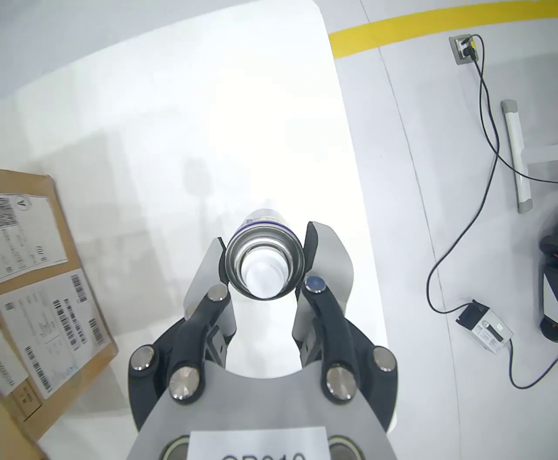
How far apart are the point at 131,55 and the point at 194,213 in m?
0.188

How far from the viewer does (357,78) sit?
2.492ft

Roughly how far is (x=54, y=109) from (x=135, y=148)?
0.352ft

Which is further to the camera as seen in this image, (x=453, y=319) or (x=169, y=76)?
(x=453, y=319)

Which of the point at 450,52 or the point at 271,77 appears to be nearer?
the point at 271,77

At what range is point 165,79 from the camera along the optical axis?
0.222 m

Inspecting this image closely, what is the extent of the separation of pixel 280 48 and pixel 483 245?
3.682 ft

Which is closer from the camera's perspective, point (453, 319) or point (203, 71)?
point (203, 71)

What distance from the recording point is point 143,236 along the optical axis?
24.4cm

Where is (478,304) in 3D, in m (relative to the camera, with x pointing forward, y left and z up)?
(0.864, -0.922, -0.317)

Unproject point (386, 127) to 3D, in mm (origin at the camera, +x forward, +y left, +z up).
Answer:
(780, -454, 398)

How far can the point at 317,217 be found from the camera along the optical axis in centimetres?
24.2

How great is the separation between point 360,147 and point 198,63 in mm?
732

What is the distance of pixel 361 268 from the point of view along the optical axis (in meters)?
0.251

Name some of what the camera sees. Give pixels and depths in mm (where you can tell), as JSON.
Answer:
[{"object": "black cable", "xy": [492, 142]}, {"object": "wall socket", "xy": [459, 47], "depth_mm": 722}, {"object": "purple band", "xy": [266, 221]}]

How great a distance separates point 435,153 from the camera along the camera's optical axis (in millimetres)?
790

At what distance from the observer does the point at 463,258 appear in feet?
2.777

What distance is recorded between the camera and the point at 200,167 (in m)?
0.235
